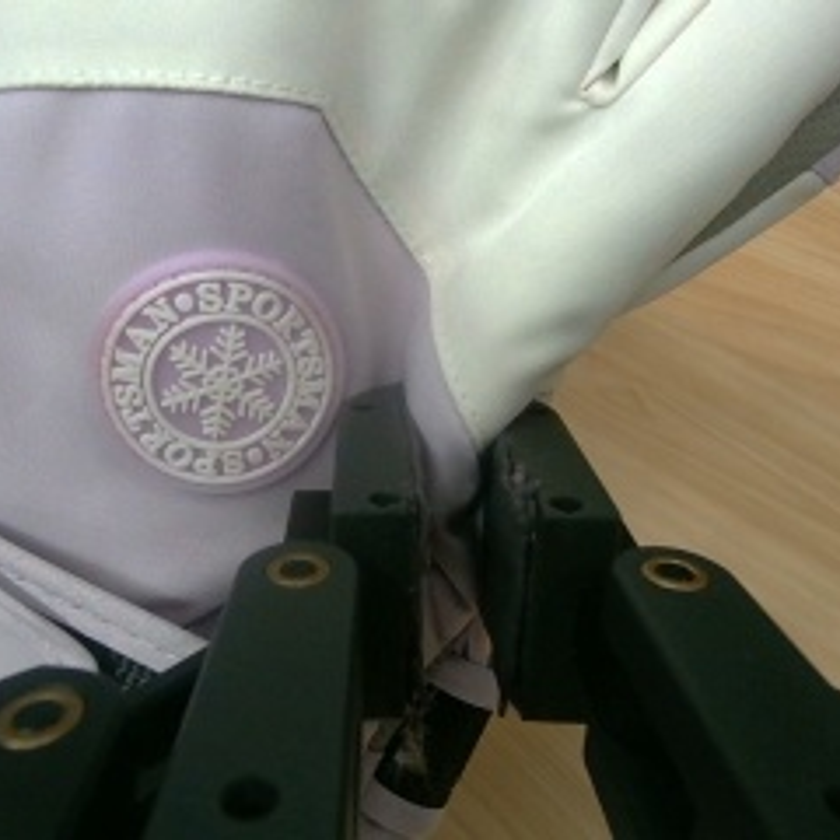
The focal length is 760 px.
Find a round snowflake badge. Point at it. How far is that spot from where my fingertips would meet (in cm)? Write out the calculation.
Where the fingertips would meet: at (426, 463), depth ≈ 11.2 cm
Round snowflake badge: at (222, 376), depth ≈ 9.4 cm
Forward = object depth − fingertip depth = 9.4 − 11.2 = -1.8 cm
Right of the fingertips ≈ -2.7 cm
Down from the fingertips ≈ -1.2 cm
Total distance = √(forward² + right² + down²) = √((-1.8)² + (-2.7)² + (-1.2)²) = 3.5 cm
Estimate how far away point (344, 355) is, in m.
0.098
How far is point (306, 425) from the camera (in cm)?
9.9
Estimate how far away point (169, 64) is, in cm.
8.2
